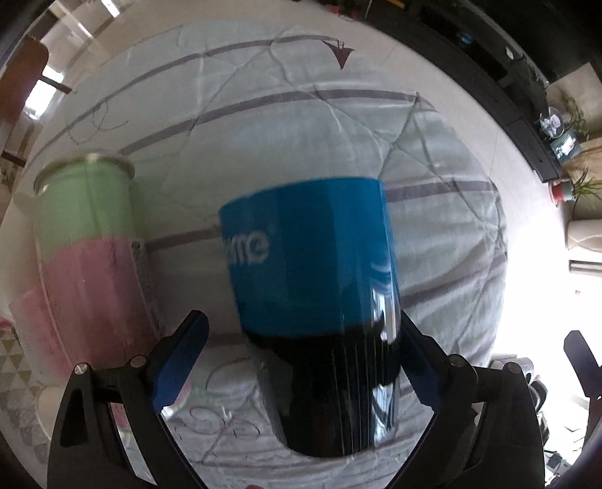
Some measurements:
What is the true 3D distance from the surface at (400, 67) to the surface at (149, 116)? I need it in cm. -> Looks like 18.1 centimetres.
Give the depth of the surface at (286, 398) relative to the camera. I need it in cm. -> The surface at (286, 398) sits about 7.0 centimetres away.
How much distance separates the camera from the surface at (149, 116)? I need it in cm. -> Roughly 11.2 centimetres from the viewpoint.
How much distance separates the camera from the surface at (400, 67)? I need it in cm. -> 12.0 centimetres.
